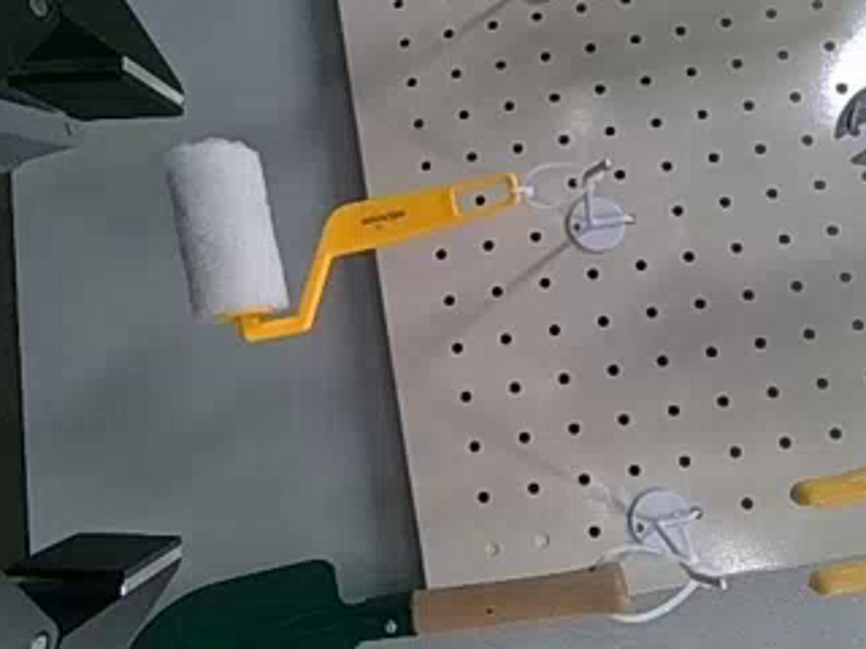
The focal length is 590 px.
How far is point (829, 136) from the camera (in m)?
0.353
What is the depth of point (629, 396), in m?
0.337
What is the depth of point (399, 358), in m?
0.348
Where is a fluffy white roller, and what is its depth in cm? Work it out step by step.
Location: (234, 266)
Edge pixels: (209, 142), (242, 312)
Apparent size = √((242 − 209)² + (312 − 142)²) = 173 px
Physical size ≈ 7.6 cm
Depth = focal length × physical size ÷ apparent size = 590 × 7.6 ÷ 173 = 25.9 cm
